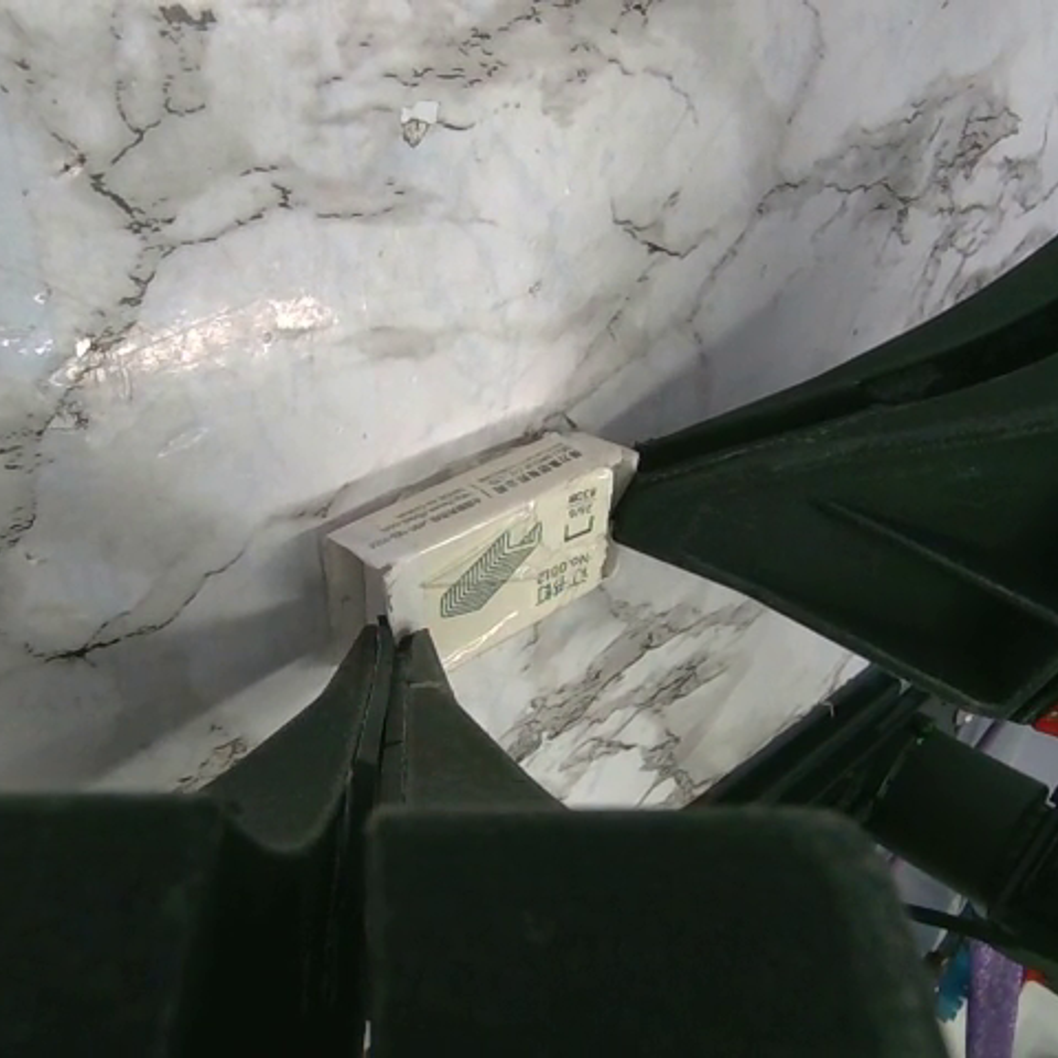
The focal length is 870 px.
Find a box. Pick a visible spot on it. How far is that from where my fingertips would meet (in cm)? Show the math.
Where the fingertips would meet: pixel (396, 648), depth ≈ 14.9 cm
Box: pixel (499, 545), depth ≈ 15.1 cm
Forward = object depth - fingertip depth = 15.1 - 14.9 = 0.2 cm
Right of the fingertips ≈ 1.8 cm
Down from the fingertips ≈ -1.8 cm
Straight-line distance = √(forward² + right² + down²) = √(0.2² + 1.8² + (-1.8)²) = 2.6 cm
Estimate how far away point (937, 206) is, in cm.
24.6
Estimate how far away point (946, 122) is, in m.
0.231
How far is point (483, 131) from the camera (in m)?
0.137
